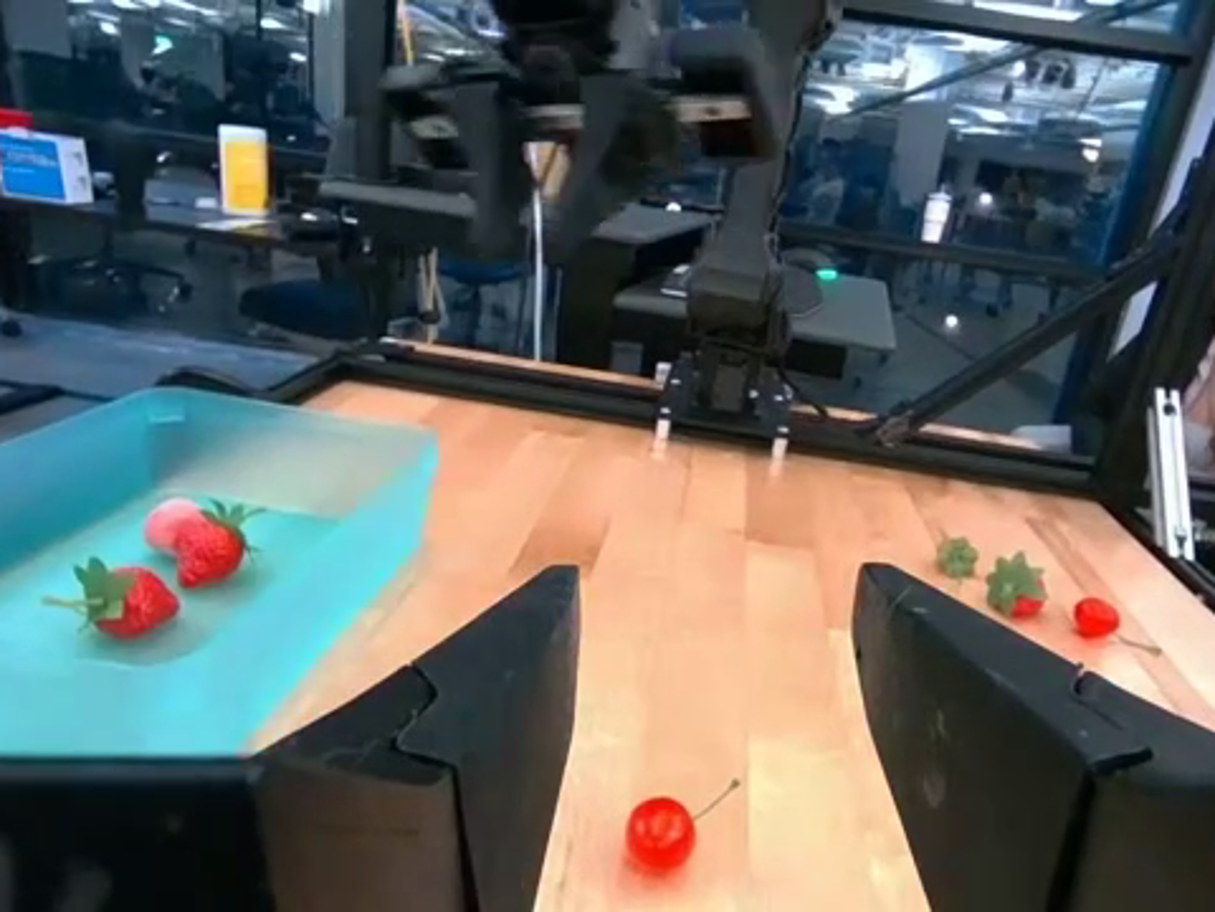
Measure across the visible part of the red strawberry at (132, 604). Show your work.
Physical size ≈ 4.6 cm
Edges: (74, 574), (166, 622)
Size in the image = √((166 − 74)² + (622 − 574)²) = 104 px
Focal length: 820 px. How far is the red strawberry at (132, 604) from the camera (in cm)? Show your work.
Distance = focal length × physical size ÷ size in the image = 820 × 4.6 ÷ 104 = 36.3 cm
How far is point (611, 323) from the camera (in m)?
1.132
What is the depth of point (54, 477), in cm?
44.5
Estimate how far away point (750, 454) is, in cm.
75.5
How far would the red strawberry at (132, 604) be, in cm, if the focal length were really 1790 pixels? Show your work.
Distance = focal length × physical size ÷ size in the image = 1790 × 4.6 ÷ 104 = 79.2 cm
